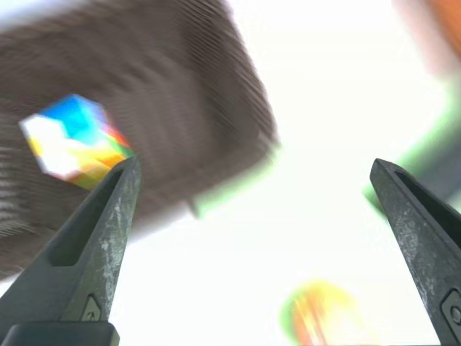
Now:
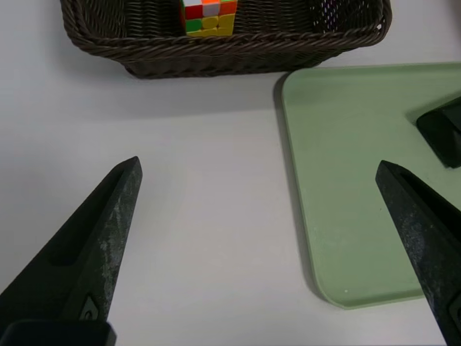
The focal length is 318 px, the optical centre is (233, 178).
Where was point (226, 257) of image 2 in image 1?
out of view
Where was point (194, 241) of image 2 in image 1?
out of view
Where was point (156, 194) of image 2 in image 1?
out of view
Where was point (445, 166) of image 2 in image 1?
hidden
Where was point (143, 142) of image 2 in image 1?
hidden
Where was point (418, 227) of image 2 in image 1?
on the gripper
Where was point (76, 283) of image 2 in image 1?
on the gripper
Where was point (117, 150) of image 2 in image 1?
hidden
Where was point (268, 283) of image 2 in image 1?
out of view
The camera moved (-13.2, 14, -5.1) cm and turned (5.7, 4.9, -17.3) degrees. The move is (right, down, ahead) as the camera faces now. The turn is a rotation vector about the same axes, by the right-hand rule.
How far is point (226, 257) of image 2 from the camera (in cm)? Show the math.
Match in image 1: out of view, so can't triangulate
Estimated depth ≈ 31.9 cm
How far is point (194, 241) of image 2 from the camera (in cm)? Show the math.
Match in image 1: out of view, so can't triangulate
Estimated depth ≈ 32.1 cm
